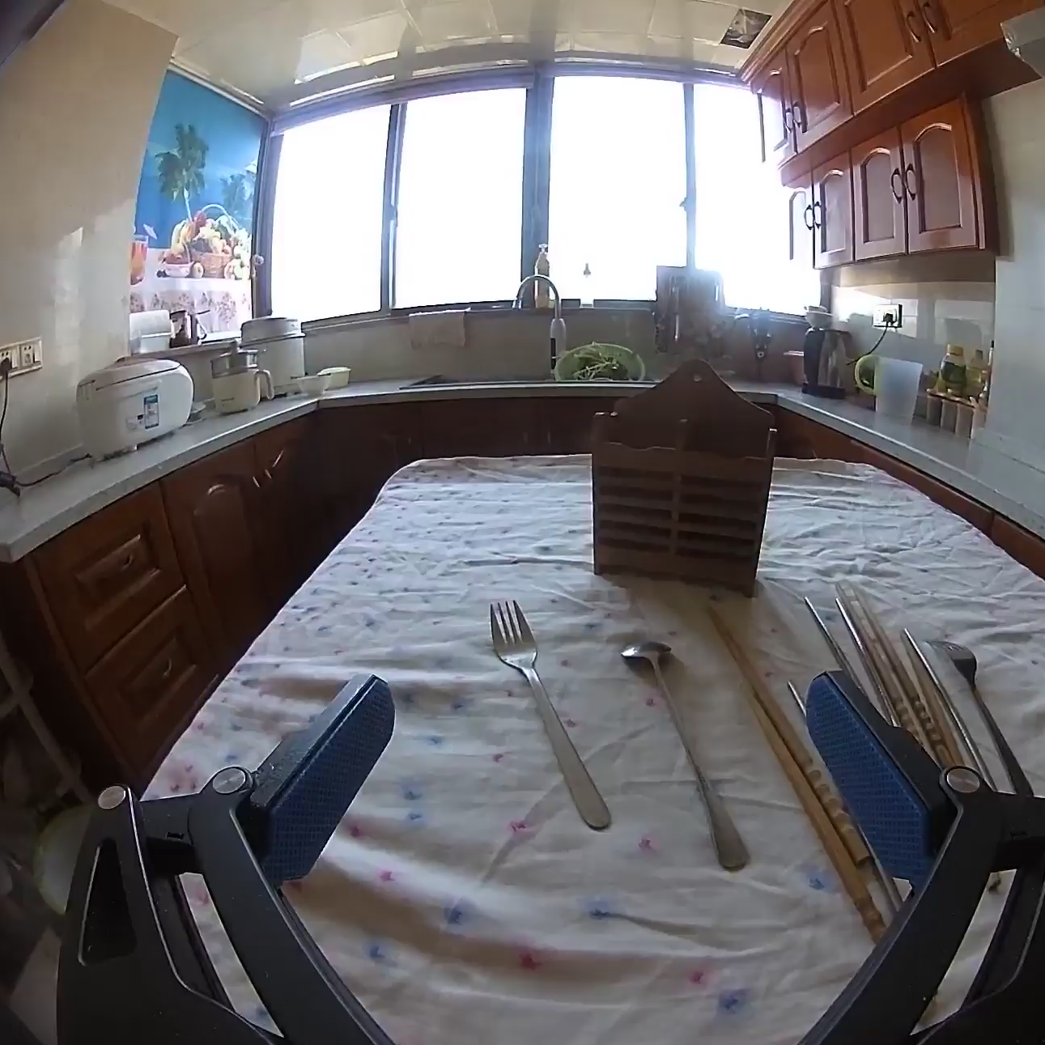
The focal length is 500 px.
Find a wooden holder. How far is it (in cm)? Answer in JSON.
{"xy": [686, 451], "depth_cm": 38.0}
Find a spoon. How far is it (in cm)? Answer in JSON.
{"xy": [731, 852], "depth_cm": 18.4}
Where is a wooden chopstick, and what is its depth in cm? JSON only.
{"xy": [812, 805], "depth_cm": 20.4}
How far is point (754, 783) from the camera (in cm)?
22.3
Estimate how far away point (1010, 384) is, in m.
0.771
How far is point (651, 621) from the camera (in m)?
0.369
